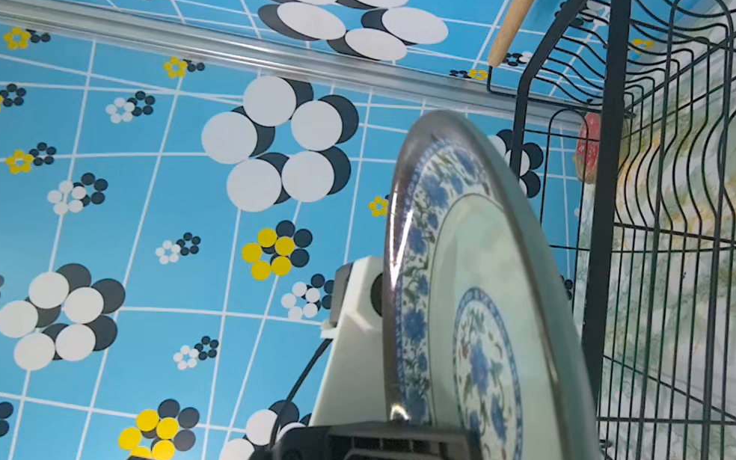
Q1. What's the extra depth of the spot at pixel (289, 220) beyond the spot at pixel (526, 215)? Roughly is fine.
A1. Approximately 761 mm.

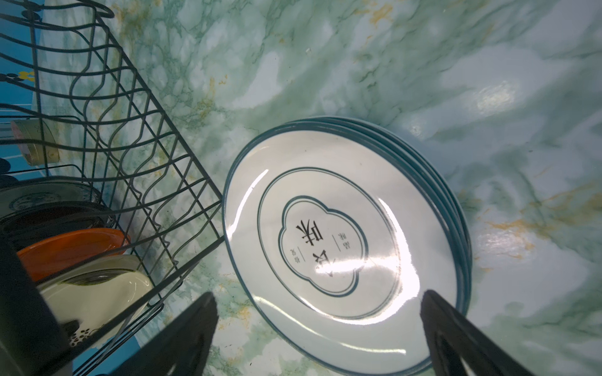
Q2. What's the extra depth of the spot at pixel (81, 240) beyond the spot at pixel (506, 230)? Roughly is fine.
A2. Approximately 215 mm.

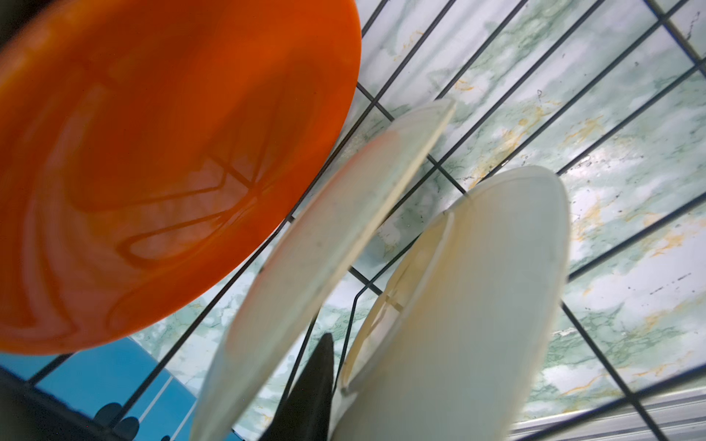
Q3. What's the extra depth of the spot at pixel (241, 287) beyond the spot at pixel (630, 257)? Roughly is fine.
A3. Approximately 63 mm.

